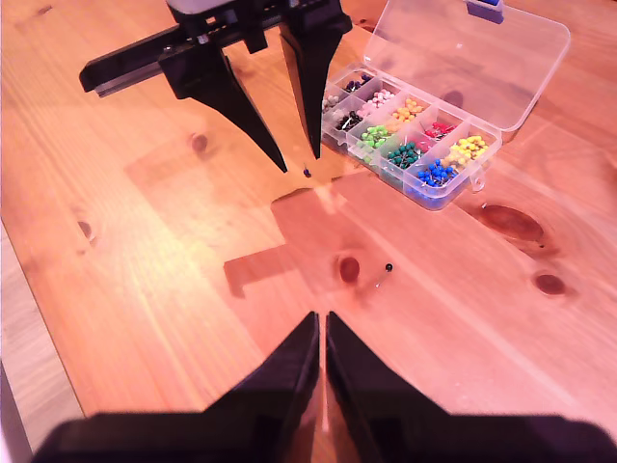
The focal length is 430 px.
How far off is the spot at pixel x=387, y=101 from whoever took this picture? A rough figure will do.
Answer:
30 centimeters
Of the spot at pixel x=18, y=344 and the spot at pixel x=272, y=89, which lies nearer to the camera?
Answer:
The spot at pixel x=18, y=344
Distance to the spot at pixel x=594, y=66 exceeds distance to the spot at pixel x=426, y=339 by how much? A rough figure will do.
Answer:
9 centimeters
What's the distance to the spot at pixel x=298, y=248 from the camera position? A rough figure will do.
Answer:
26 centimeters
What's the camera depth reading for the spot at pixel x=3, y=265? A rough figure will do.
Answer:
28 centimeters
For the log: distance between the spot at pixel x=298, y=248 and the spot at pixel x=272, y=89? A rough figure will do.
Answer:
16 centimeters
